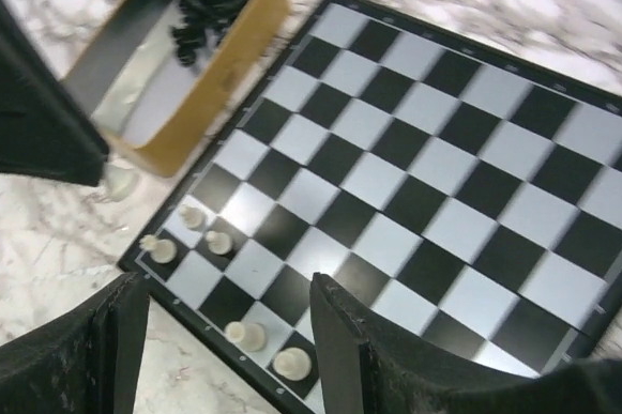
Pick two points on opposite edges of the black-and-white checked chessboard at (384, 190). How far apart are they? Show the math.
Actual size ≈ 27.7 cm
Edges: (254, 89), (590, 351)
Size in the image = √((590 − 254)² + (351 − 89)²) = 426 px
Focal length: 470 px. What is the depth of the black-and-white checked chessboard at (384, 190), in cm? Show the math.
Depth = focal length × actual size / size in the image = 470 × 27.7 / 426 = 30.6 cm
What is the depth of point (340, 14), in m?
0.365
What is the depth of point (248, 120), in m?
0.360
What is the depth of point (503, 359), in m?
0.261
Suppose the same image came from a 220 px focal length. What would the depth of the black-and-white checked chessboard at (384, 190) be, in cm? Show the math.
Depth = focal length × actual size / size in the image = 220 × 27.7 / 426 = 14.3 cm
